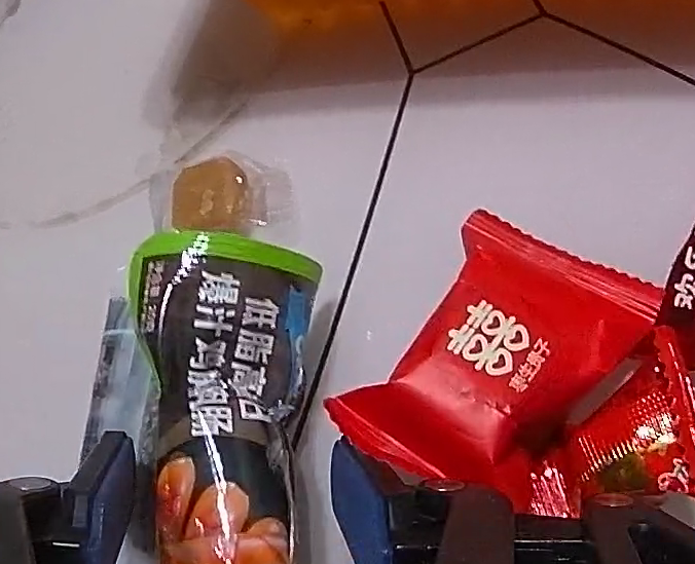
Tell me the distance from the viewpoint to the spot at x=287, y=326. A rough figure will do. Say it as you would aloud.
=> Seventeen centimetres.
Guess how far the spot at x=475, y=42 is from the lens. A rough figure will do. Say it as you would aloud.
=> Twenty-two centimetres.
How much further from the lens than the spot at x=222, y=318 is the spot at x=45, y=376? A rough figure will do. Say it as you would aloud.
=> Seven centimetres.
Give the depth of the spot at x=209, y=117 relative to the camera. A rough figure will do. Say it as you would aloud.
=> Twenty-six centimetres.
